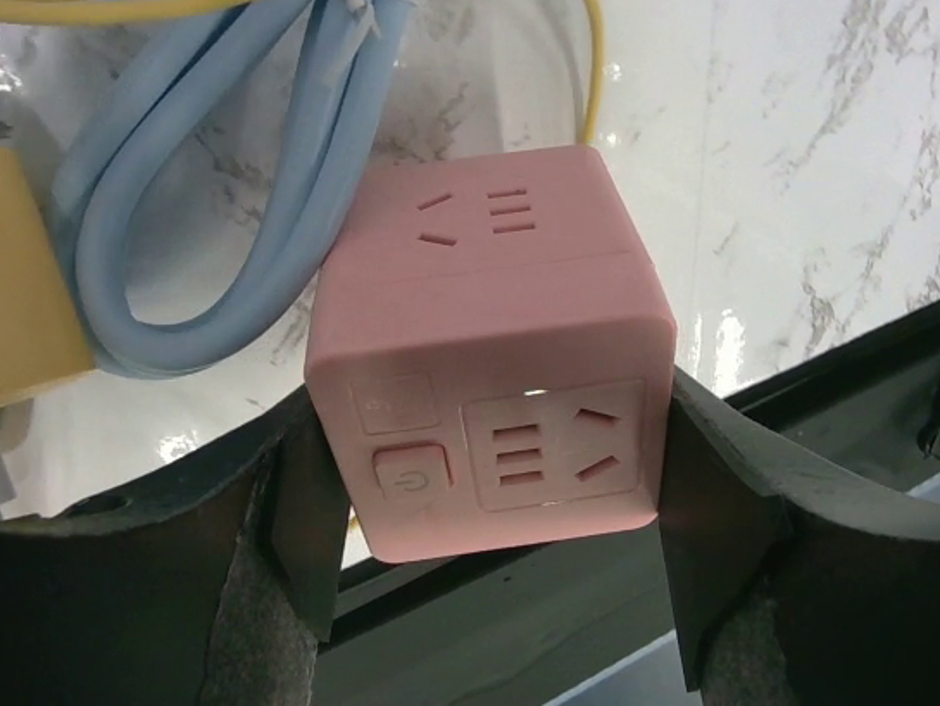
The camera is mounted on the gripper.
> If motion from the yellow plug's position to the pink cube at <494, 335>'s position continued one more equal step, would it end up to the left or right of the pink cube at <494, 335>?
right
> A curtain drawn across the picture starting from the left side would cover which first, the pink cube at <494, 335> or the yellow plug?
the yellow plug
